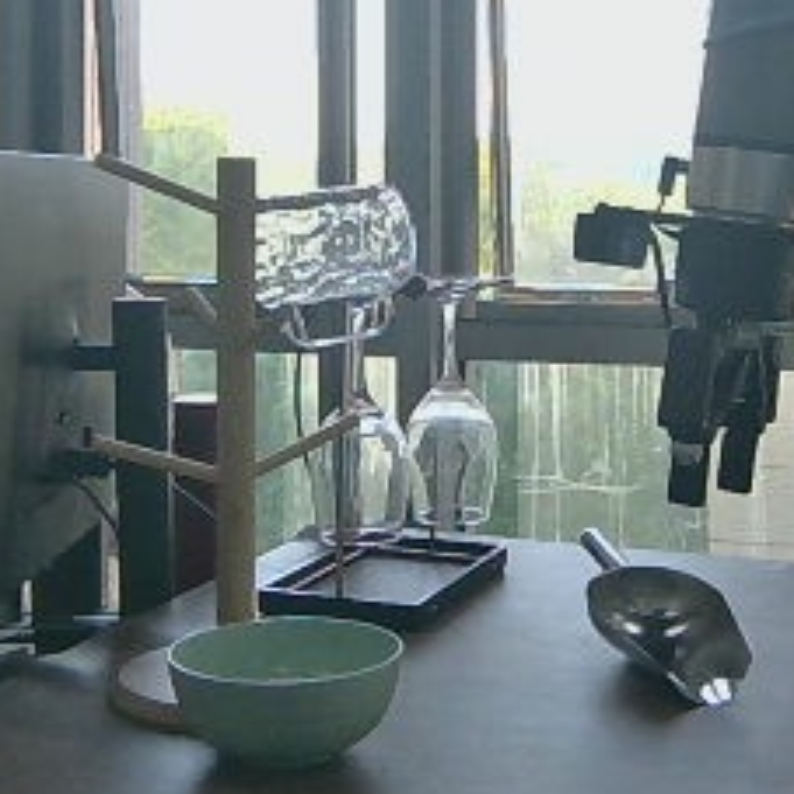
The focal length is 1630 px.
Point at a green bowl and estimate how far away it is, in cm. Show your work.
Location: (281, 687)
Endpoints: (176, 692), (390, 692)
Span in pixels = 390 - 176 = 214 px
Real span ≈ 11.6 cm
Depth = focal length * real span / span in pixels = 1630 * 11.6 / 214 = 88.4 cm
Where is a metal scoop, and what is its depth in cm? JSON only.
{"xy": [662, 617], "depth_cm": 110.9}
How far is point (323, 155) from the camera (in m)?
1.547
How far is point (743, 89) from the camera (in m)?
0.981
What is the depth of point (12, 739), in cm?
94.2
